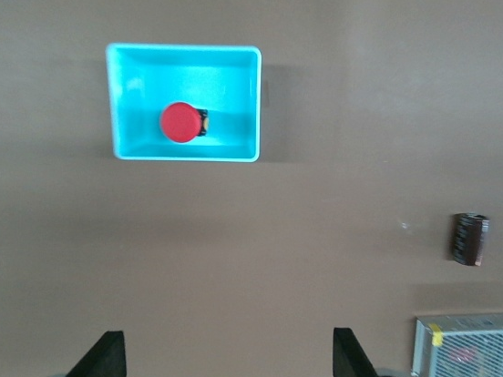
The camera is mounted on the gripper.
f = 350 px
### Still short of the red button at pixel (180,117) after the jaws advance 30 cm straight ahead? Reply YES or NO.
NO

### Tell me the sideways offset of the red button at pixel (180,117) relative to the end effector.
left by 6.2 cm

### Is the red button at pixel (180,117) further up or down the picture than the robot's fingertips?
up

